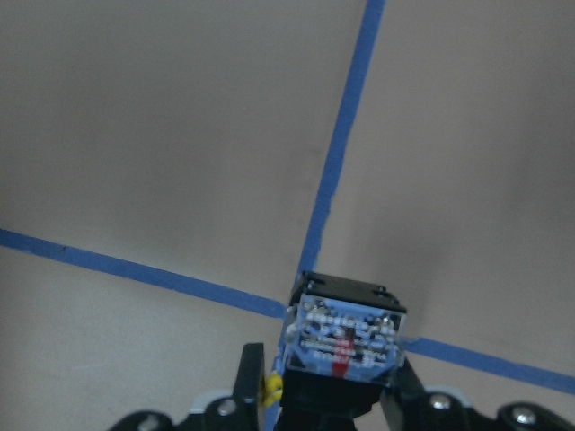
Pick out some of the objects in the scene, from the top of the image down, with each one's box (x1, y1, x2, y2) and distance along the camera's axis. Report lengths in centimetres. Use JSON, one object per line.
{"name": "blue tape", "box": [297, 0, 385, 274], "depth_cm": 23.0}
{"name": "blue tape", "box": [0, 229, 285, 319], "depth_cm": 23.8}
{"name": "blue tape", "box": [403, 338, 575, 395], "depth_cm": 23.2}

